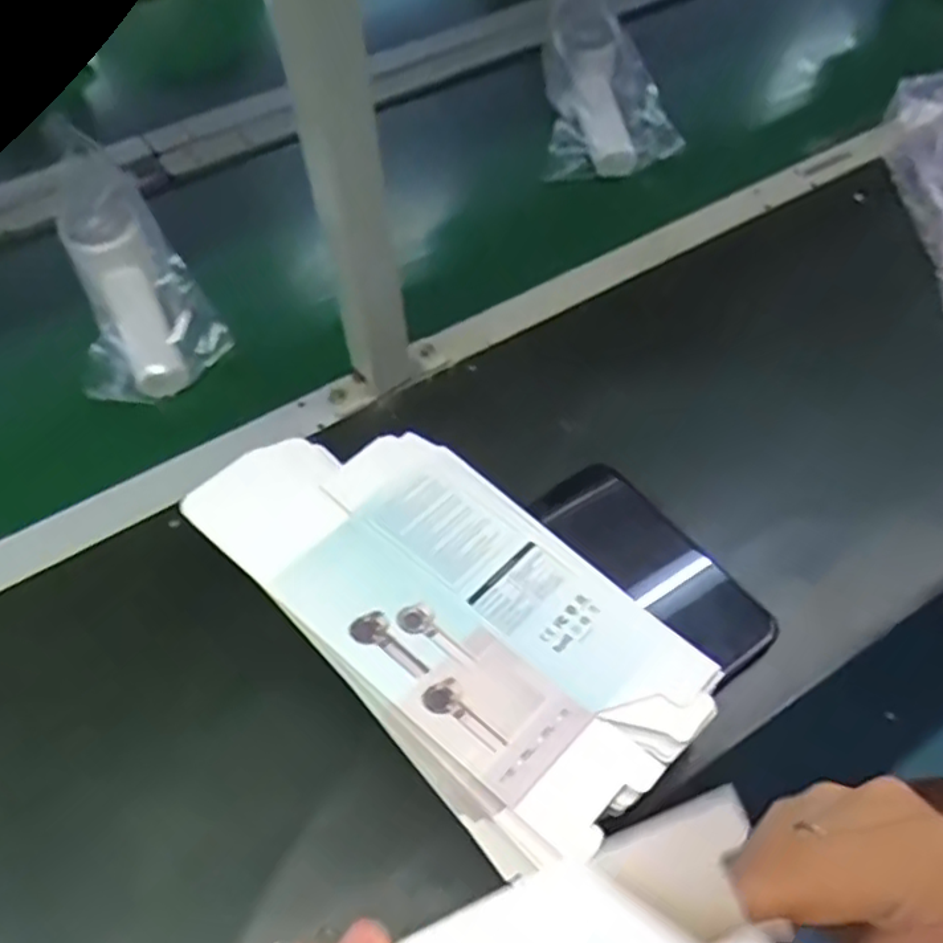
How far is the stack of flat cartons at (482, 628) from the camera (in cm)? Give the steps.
Edge pixels: (254, 450), (600, 846)
Physical size: about 26.9 cm
Size in pixels = sqrt((600 - 254)^2 + (846 - 450)^2) = 526 px
Focal length: about 780 px
Depth = focal length * physical size / size in pixels = 780 * 26.9 / 526 = 39.9 cm
